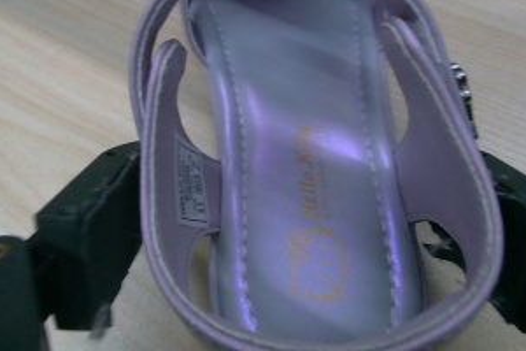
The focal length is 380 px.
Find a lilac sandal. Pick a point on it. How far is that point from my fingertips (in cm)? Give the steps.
Where the fingertips would meet: pixel (285, 162), depth: about 11.2 cm
Lilac sandal: pixel (311, 199), depth: about 10.3 cm
Forward = object depth - fingertip depth = 10.3 - 11.2 = -0.9 cm
Right of the fingertips: about 0.6 cm
Down from the fingertips: about 0.9 cm
Distance = sqrt(forward^2 + right^2 + down^2) = sqrt((-0.9)^2 + 0.6^2 + 0.9^2) = 1.4 cm
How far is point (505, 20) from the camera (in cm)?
14.3
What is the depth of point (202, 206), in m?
0.08
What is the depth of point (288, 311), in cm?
9.2
